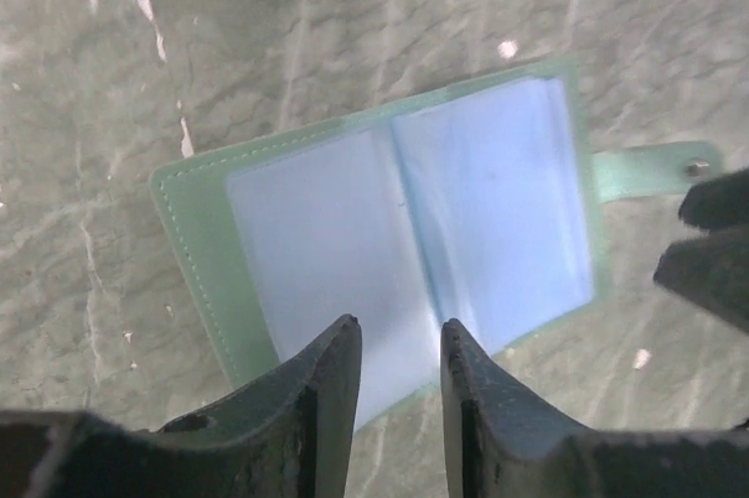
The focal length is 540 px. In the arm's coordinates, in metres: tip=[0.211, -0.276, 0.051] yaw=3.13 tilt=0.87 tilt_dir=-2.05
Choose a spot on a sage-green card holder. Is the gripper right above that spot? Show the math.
Sage-green card holder: pixel (402, 216)
Where the gripper would land: (355, 303)
Offset right in the picture ≈ 0.016 m
Offset up in the picture ≈ 0.028 m
Picture right, in the arm's axes = (cos(yaw), sin(yaw)) = (cos(3.13), sin(3.13)) = (-1.000, 0.012)
Picture up, in the arm's axes = (-sin(yaw), cos(yaw)) = (-0.012, -1.000)
Move = offset right × picture right + offset up × picture up = 0.016 × (-1.000, 0.012) + 0.028 × (-0.012, -1.000) = (-0.016, -0.028) m
New position = tip + move = (0.211, -0.276) + (-0.016, -0.028) = (0.195, -0.304) m
Length of the move = √((-0.016)² + (-0.028)²) = 0.032 m
Lined up (within 0.02 m)? 0.032 ≥ 0.02, so no
